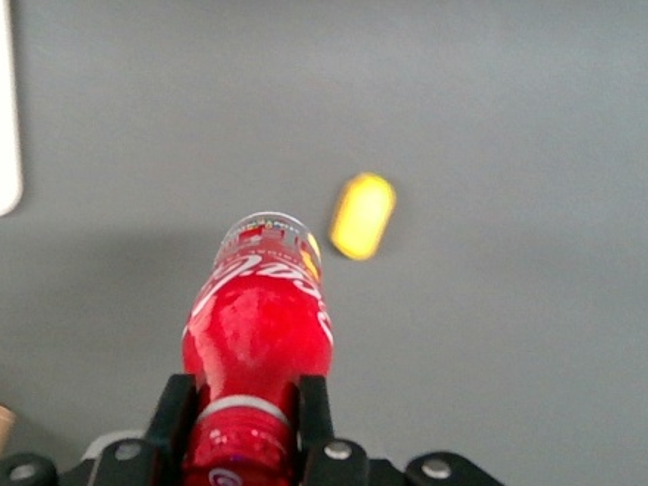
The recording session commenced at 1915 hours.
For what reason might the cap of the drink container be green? The cap is not green; it is red.
Distance of the spot at pixel (601,27) from the lens? A rough figure will do. Answer in a sentence. The depth is 559 millimetres.
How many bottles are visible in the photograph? There is one bottle visible.
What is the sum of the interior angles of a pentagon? The interior angles of a pentagon sum to 540 degrees.
camera to the bottle at pixel (255,336) distance pls
A rough figure will do. Answer in a sentence. The bottle at pixel (255,336) sits about 157 millimetres away.
Quick one: the spot at pixel (39,28) nearer the lens than the spot at pixel (152,385)? yes
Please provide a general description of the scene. A black gripper is positioned around a Coca-Cola bottle above a plain grey surface. A small, rounded yellow object lies nearby, and part of a white object is visible at the left edge.
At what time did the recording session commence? The recording session commenced at 1915 hours.
